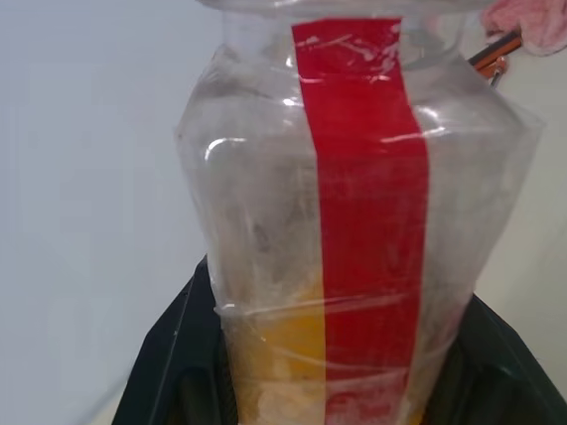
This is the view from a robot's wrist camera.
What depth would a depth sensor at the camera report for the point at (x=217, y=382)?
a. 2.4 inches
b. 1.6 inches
a
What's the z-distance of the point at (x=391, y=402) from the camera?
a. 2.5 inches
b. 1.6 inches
a
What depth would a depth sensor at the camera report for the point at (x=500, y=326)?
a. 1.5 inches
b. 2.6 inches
b
